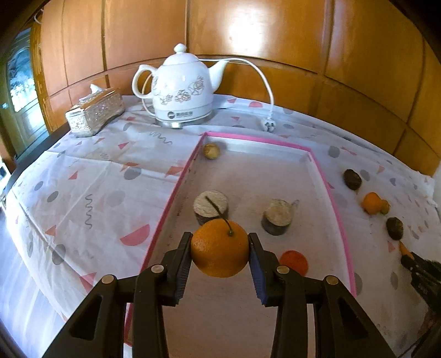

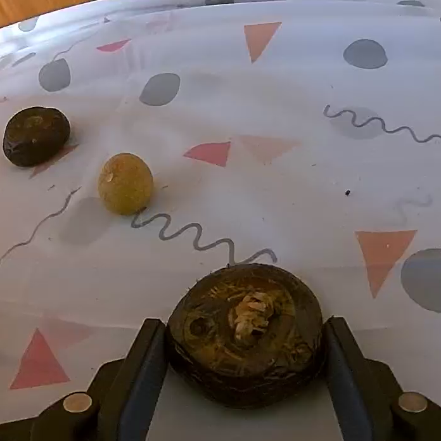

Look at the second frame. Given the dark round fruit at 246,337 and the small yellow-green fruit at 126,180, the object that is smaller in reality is the small yellow-green fruit.
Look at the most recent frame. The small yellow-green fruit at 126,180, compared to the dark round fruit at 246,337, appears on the left side in the image.
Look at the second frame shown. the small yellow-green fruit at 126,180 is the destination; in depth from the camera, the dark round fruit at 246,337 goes farther
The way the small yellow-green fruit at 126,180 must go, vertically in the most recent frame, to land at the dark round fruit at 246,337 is down.
